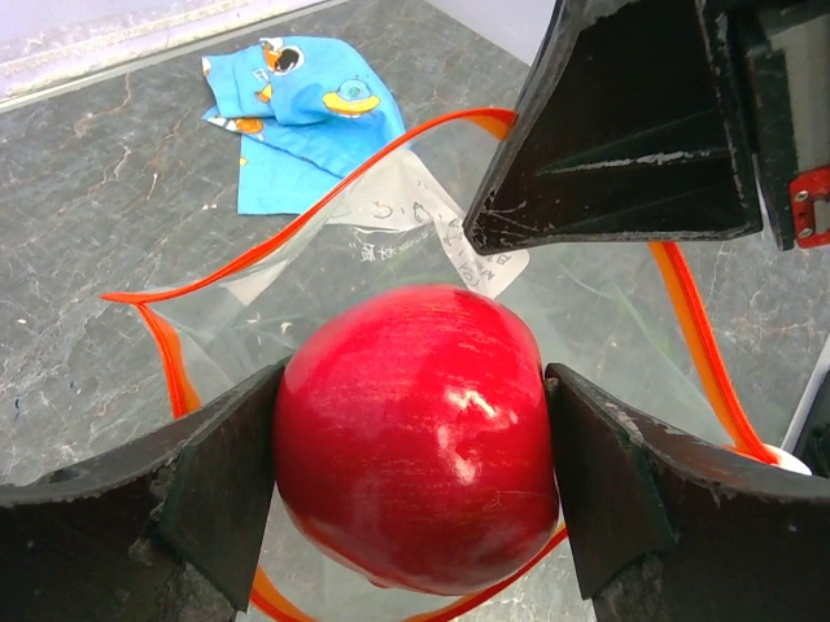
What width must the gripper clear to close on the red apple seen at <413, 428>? 0.062 meters.
